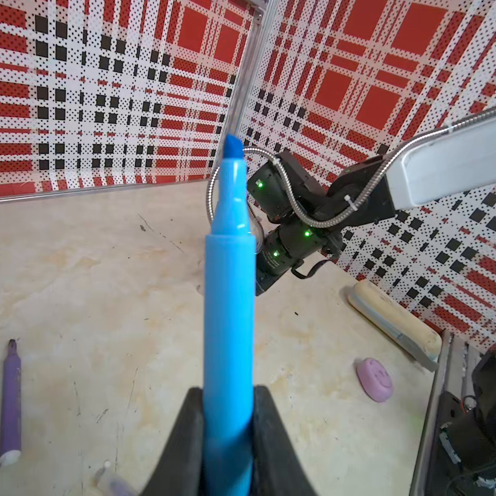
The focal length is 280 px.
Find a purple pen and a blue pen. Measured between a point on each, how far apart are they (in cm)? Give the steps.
Purple pen: pixel (10, 388), depth ≈ 27.5 cm
Blue pen: pixel (228, 391), depth ≈ 6.6 cm
Difference across the image ≈ 23.5 cm
Depth difference = 27.5 − 6.6 = 20.9 cm
Distance = √(difference across the image² + depth difference²) = √(23.5² + 20.9²) = 31.4 cm
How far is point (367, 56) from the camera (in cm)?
61.5
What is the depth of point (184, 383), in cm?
34.4
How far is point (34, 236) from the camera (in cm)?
45.7
